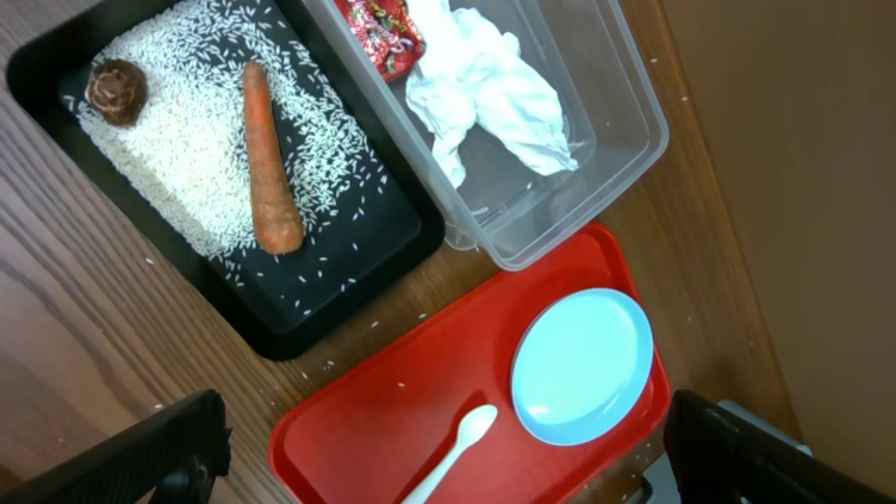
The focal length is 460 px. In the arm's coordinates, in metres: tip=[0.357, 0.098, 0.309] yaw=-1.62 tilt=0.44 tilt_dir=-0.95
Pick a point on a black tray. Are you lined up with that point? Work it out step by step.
Black tray: at (399, 233)
Going straight down, the gripper lands at: (321, 226)
Offset right in the picture ≈ 0.070 m
Offset up in the picture ≈ -0.009 m
Picture right, in the arm's axes = (cos(yaw), sin(yaw)) = (cos(-1.62), sin(-1.62)) = (-0.049, -0.999)
Picture up, in the arm's axes = (-sin(yaw), cos(yaw)) = (0.999, -0.049)
Move = offset right · picture right + offset up · picture up = 0.070 · (-0.049, -0.999) + (-0.009) · (0.999, -0.049) = (-0.012, -0.069) m
Goal = tip + move = (0.357, 0.098) + (-0.012, -0.069) = (0.345, 0.029) m
Length of the move = √((-0.012)² + (-0.069)²) = 0.070 m
Lined up (within 0.02 m)? 0.070 ≥ 0.02, so no
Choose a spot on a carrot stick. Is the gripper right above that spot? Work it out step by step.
Carrot stick: at (277, 230)
Going straight down, the gripper lands at: (321, 226)
Offset right in the picture ≈ -0.034 m
Offset up in the picture ≈ 0.003 m
Picture right, in the arm's axes = (cos(yaw), sin(yaw)) = (cos(-1.62), sin(-1.62)) = (-0.049, -0.999)
Picture up, in the arm's axes = (-sin(yaw), cos(yaw)) = (0.999, -0.049)
Move = offset right · picture right + offset up · picture up = -0.034 · (-0.049, -0.999) + 0.003 · (0.999, -0.049) = (0.005, 0.034) m
Goal = tip + move = (0.357, 0.098) + (0.005, 0.034) = (0.362, 0.132) m
Length of the move = √(0.005² + 0.034²) = 0.034 m
Lined up (within 0.02 m)? 0.034 ≥ 0.02, so no
